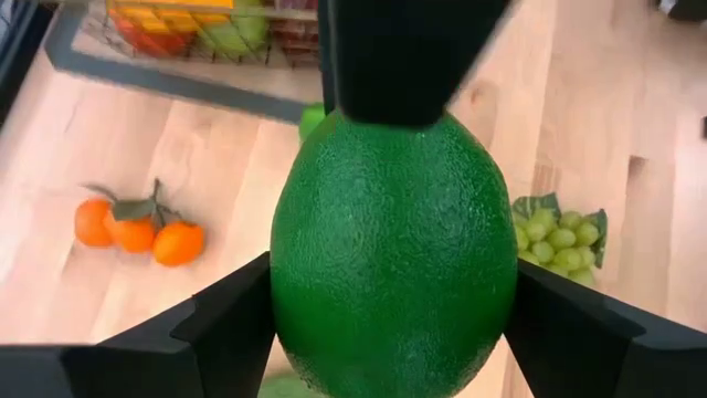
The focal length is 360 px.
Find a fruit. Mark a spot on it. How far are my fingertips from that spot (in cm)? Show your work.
Where the fingertips would meet: pixel (389, 264), depth ≈ 11.0 cm
Fruit: pixel (393, 260), depth ≈ 7.2 cm
Ahead = object depth − fingertip depth = 7.2 − 11.0 = -3.8 cm
Right of the fingertips ≈ -0.3 cm
Down from the fingertips ≈ -0.7 cm
Distance = √(ahead² + right² + down²) = √((-3.8)² + (-0.3)² + (-0.7)²) = 3.9 cm
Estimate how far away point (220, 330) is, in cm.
6.4
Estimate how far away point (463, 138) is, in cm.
8.1
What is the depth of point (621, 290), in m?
0.34
